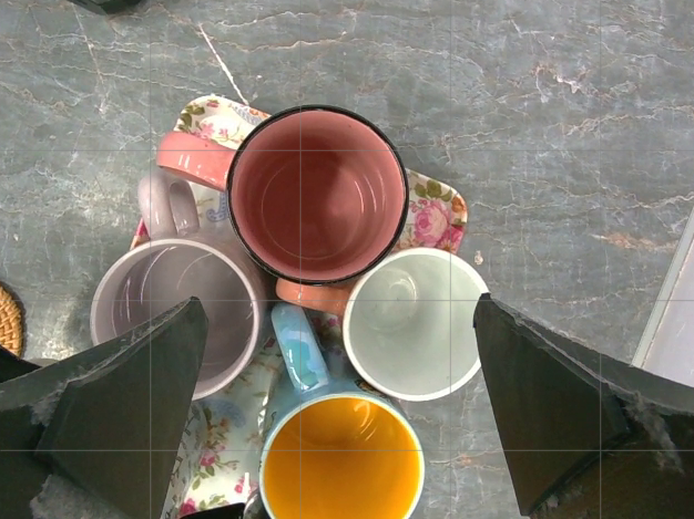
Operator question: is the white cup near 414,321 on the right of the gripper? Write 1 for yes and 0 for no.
1
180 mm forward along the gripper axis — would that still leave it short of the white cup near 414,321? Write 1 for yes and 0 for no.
0
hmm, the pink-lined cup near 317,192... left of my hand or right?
left
